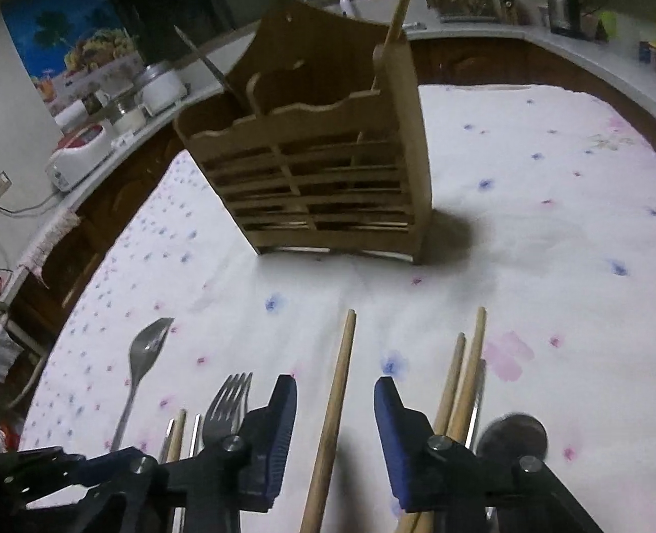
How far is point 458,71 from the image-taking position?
0.87 m

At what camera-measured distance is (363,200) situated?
179 mm

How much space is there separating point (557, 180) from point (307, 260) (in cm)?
23.0

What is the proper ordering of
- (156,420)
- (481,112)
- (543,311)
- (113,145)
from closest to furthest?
(543,311)
(156,420)
(481,112)
(113,145)

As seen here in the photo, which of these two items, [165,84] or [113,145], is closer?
[113,145]

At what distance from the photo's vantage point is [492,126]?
0.29 metres

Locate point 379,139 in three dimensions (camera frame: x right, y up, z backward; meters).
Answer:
(0.025, 0.064, -0.145)

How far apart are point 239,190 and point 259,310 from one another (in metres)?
0.09

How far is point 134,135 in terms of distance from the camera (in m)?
1.12

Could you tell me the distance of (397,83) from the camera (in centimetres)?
13.0

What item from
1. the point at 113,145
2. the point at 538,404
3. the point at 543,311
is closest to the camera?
the point at 538,404

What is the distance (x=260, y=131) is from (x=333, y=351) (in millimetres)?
133

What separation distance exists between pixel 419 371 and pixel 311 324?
74 millimetres

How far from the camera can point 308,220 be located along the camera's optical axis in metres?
0.21

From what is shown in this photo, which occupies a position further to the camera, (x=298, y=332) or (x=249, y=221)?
(x=249, y=221)

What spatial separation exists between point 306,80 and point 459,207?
14.5 centimetres

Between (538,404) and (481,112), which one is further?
(481,112)

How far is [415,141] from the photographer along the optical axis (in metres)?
0.17

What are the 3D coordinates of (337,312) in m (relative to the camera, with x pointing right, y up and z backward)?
(0.006, -0.029, -0.192)

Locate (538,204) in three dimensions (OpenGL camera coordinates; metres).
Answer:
(0.163, 0.054, -0.200)

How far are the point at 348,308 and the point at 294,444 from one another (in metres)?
0.09

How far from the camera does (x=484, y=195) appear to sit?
0.22 meters

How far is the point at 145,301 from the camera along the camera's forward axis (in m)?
0.27
